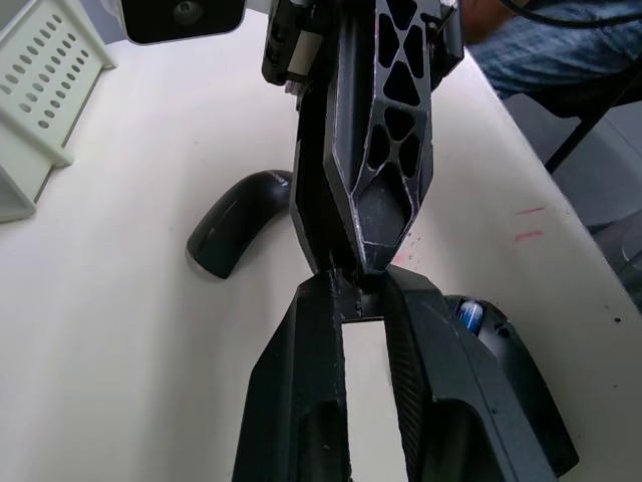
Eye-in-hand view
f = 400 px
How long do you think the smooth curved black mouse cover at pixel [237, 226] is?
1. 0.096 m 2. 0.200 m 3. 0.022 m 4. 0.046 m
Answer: 1. 0.096 m
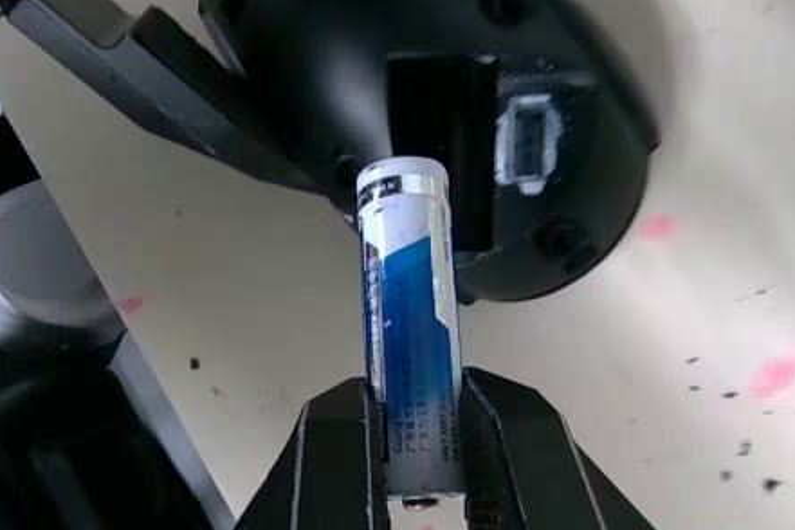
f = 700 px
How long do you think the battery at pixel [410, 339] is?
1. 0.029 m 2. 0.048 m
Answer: 2. 0.048 m
